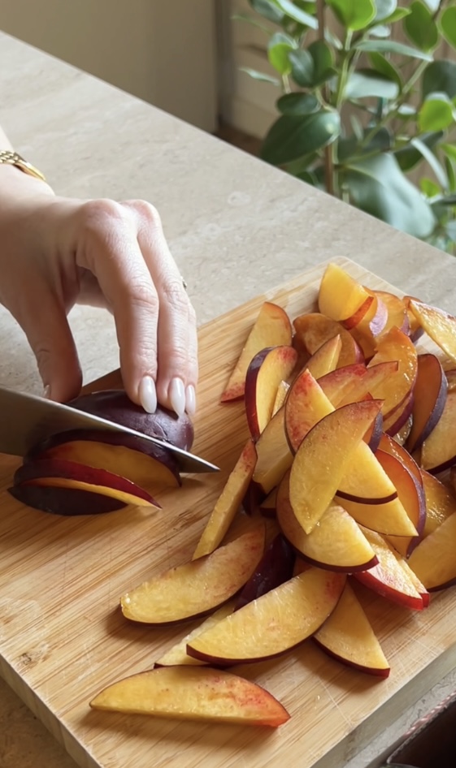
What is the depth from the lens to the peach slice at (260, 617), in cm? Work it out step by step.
Edges: (201, 659), (346, 576)
Physical size parallel to the image plane ≈ 5.7 cm
Size in pixels = √((346 − 201)² + (659 − 576)²) = 167 px
Focal length ≈ 1190 px
Depth = focal length × physical size / size in pixels = 1190 × 5.7 / 167 = 40.6 cm
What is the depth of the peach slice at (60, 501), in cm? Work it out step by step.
Edges: (9, 493), (125, 506)
Physical size parallel to the image plane ≈ 4.5 cm
Size in pixels = √((125 − 9)² + (506 − 493)²) = 117 px
Depth = focal length × physical size / size in pixels = 1190 × 4.5 / 117 = 45.8 cm
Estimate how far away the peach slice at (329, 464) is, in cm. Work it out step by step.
Edges: (377, 400), (306, 534)
Physical size parallel to the image plane ≈ 5.5 cm
Size in pixels = √((377 − 306)² + (534 − 400)²) = 152 px
Depth = focal length × physical size / size in pixels = 1190 × 5.5 / 152 = 43.1 cm
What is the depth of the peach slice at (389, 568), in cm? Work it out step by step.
Edges: (360, 529), (423, 601)
Physical size parallel to the image plane ≈ 3.4 cm
Size in pixels = √((423 − 360)² + (601 − 529)²) = 96 px
Depth = focal length × physical size / size in pixels = 1190 × 3.4 / 96 = 42.1 cm
